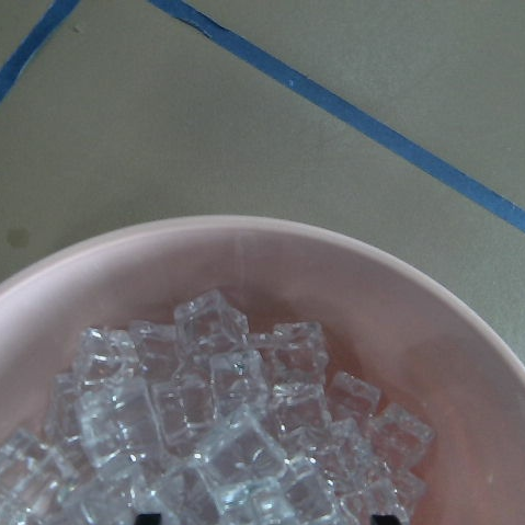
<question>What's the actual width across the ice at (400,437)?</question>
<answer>2.1cm</answer>
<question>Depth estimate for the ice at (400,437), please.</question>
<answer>19.0cm</answer>
